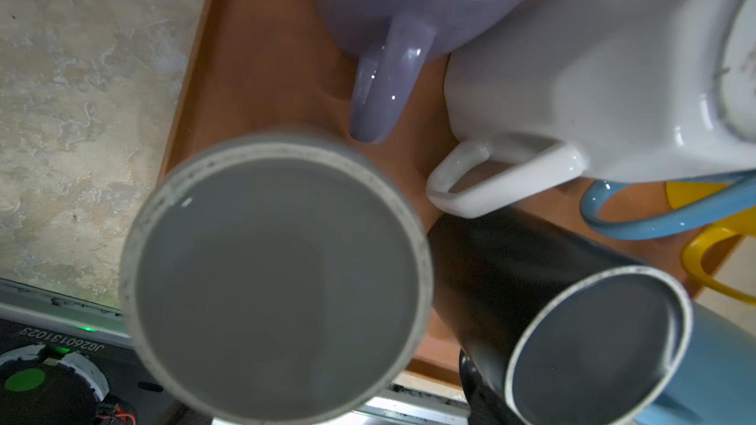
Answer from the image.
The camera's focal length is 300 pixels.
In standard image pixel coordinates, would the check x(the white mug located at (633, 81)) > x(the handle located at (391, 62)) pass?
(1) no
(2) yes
2
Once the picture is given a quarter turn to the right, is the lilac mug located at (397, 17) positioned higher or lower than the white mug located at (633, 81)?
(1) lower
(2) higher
2
